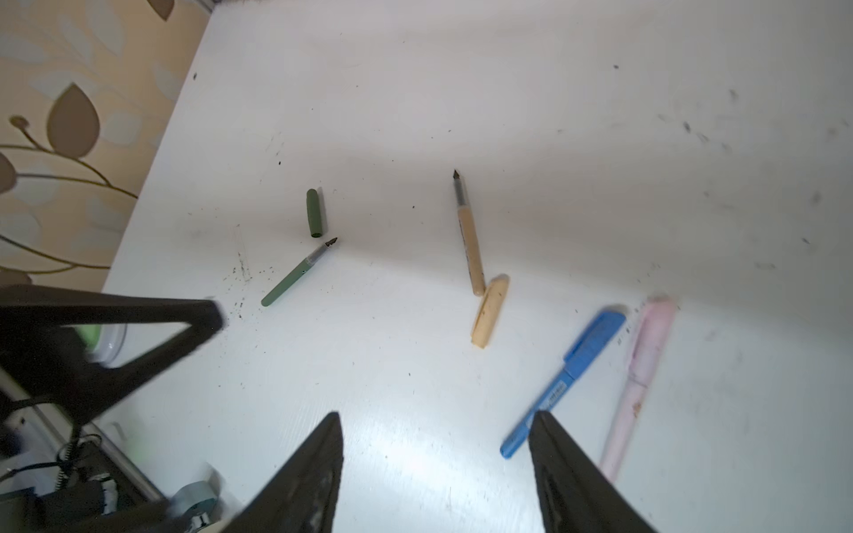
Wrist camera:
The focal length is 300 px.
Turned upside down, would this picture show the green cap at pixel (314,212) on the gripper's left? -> No
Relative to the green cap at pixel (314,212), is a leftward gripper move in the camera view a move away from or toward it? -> Toward
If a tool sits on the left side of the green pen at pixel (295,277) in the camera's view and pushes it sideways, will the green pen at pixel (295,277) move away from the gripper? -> No
